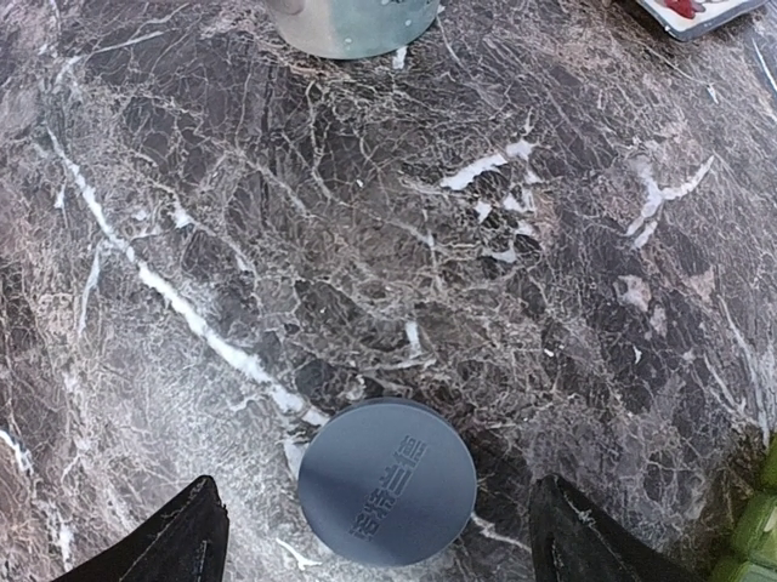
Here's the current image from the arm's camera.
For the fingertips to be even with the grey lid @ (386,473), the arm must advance 0.6 in.
